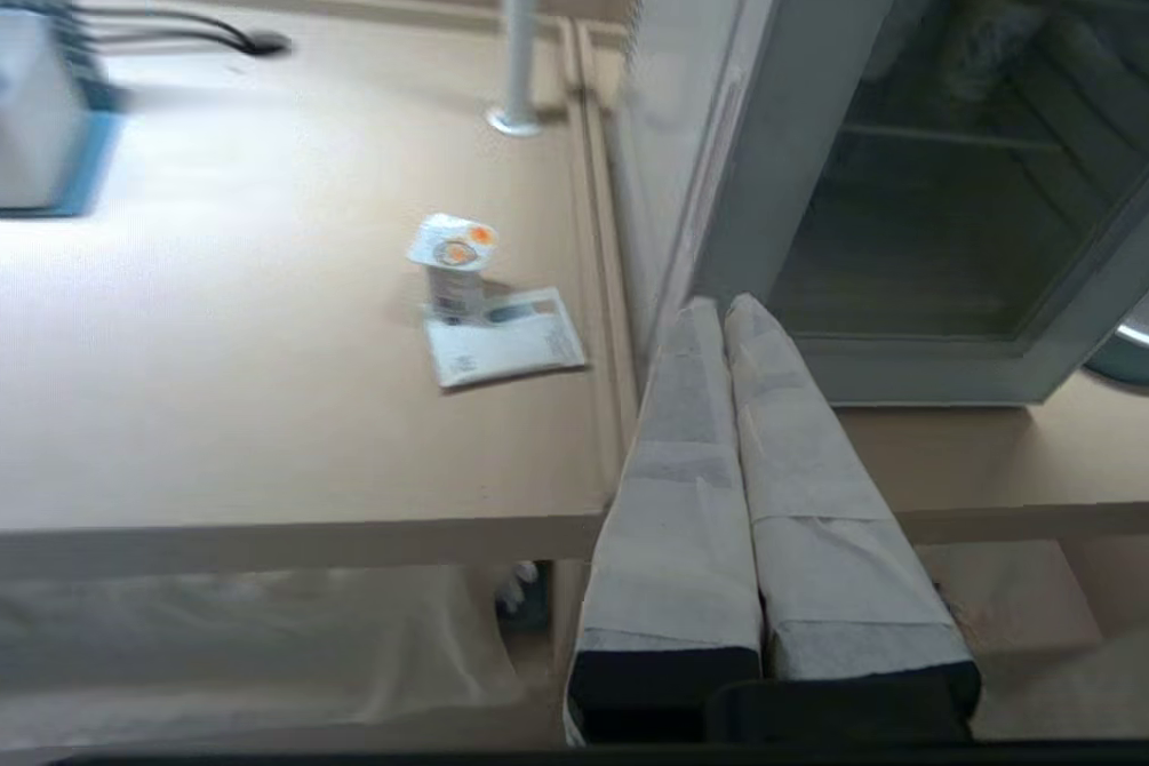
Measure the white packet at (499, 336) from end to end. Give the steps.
Real span: about 11.8 cm
Edges: (430, 348), (571, 325)
Span in pixels = sqrt((571 - 430)^2 + (348 - 325)^2) = 143 px
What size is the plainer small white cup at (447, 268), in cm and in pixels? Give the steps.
Real span: about 7.9 cm
Edges: (437, 310), (460, 217)
Span in pixels = sqrt((460 - 437)^2 + (310 - 217)^2) = 96 px
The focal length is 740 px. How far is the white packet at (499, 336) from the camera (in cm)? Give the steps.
Distance from the camera = focal length * real span / span in pixels = 740 * 11.8 / 143 = 61.1 cm
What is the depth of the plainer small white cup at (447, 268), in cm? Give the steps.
Distance from the camera = focal length * real span / span in pixels = 740 * 7.9 / 96 = 60.9 cm
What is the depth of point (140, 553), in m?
0.50
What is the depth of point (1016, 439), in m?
0.67
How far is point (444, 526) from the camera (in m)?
0.53
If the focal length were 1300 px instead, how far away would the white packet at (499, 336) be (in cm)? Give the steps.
Distance from the camera = focal length * real span / span in pixels = 1300 * 11.8 / 143 = 107.3 cm
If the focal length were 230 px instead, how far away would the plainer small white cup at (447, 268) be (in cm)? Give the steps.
Distance from the camera = focal length * real span / span in pixels = 230 * 7.9 / 96 = 18.9 cm
